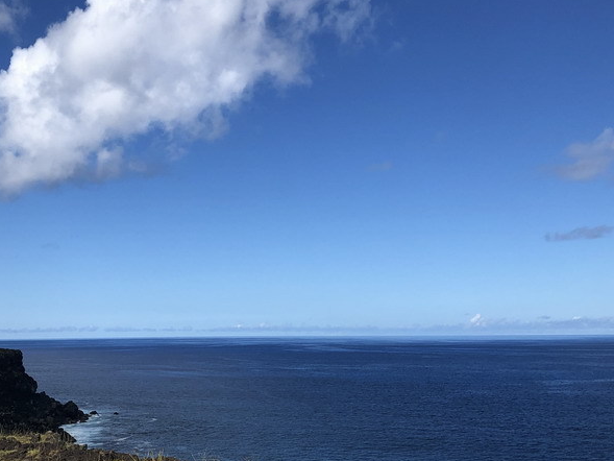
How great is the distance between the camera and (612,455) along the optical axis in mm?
76776

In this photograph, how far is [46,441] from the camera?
3767 centimetres

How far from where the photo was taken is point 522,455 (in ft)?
250

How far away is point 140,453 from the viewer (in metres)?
70.7

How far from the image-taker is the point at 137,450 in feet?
238

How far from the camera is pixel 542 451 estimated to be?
7883 cm

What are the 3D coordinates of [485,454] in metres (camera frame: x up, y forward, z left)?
(-25.93, 75.99, -20.10)

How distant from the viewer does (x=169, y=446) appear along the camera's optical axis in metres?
76.5

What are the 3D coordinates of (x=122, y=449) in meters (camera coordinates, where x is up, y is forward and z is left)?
(-26.54, 73.32, 22.67)

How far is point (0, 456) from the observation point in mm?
33641

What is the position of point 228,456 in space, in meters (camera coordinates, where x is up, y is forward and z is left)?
(-25.93, 71.08, 9.35)

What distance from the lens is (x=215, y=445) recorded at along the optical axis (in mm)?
77777
